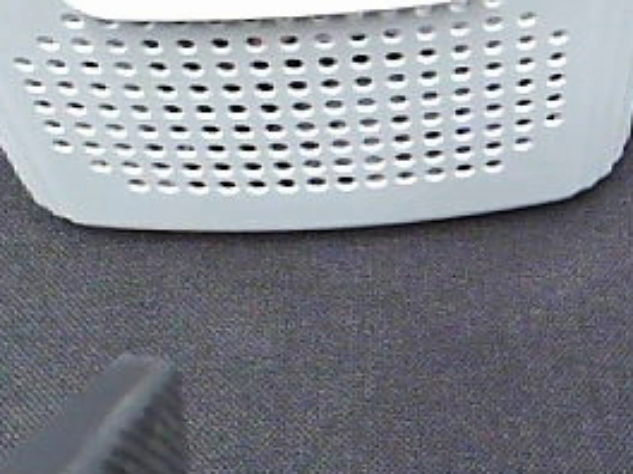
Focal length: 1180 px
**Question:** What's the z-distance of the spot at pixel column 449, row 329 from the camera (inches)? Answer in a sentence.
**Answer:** The depth of the spot at pixel column 449, row 329 is 16.0 in.

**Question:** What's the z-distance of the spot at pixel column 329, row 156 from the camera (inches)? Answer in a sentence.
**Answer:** The depth of the spot at pixel column 329, row 156 is 15.3 in.

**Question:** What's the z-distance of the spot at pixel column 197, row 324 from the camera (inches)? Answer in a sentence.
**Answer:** The depth of the spot at pixel column 197, row 324 is 16.6 in.

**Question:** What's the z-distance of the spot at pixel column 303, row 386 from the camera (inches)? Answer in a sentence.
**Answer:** The depth of the spot at pixel column 303, row 386 is 15.8 in.

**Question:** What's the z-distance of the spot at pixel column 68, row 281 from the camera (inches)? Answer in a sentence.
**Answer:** The depth of the spot at pixel column 68, row 281 is 17.2 in.

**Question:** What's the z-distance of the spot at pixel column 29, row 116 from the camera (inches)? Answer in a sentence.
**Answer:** The depth of the spot at pixel column 29, row 116 is 15.2 in.

